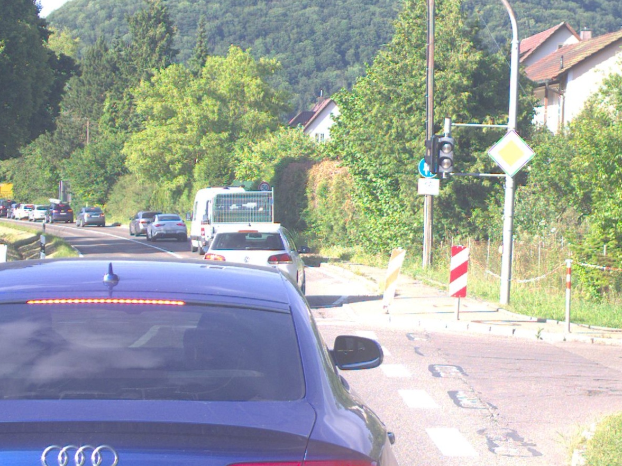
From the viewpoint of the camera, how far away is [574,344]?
81.3 ft

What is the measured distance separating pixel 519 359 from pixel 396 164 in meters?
35.4

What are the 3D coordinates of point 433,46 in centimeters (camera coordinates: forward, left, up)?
(5315, -360, 543)

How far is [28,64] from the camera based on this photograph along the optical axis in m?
72.6

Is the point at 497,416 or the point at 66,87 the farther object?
the point at 66,87

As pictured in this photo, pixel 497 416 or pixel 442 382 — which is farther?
pixel 442 382

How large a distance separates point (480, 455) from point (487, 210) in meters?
42.4

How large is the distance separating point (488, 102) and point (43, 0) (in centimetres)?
2619

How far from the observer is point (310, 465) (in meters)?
4.65

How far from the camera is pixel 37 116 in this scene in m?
75.3

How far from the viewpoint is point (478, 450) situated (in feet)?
40.3

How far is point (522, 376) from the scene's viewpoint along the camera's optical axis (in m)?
18.5

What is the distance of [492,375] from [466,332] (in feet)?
24.1

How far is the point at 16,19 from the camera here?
234 ft

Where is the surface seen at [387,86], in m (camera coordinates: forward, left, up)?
(53.81, -2.27, 4.31)

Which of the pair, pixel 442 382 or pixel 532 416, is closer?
pixel 532 416

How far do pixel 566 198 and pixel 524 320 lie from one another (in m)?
20.4

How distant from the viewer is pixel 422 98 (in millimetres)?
53375

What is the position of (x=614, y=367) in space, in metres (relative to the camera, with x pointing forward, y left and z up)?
(20.89, -3.52, -1.55)

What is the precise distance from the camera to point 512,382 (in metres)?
17.7

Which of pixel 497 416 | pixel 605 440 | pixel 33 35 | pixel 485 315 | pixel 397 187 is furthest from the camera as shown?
pixel 33 35

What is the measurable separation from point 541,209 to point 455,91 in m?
8.88

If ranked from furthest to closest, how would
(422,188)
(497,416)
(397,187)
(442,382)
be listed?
(397,187) > (422,188) > (442,382) > (497,416)
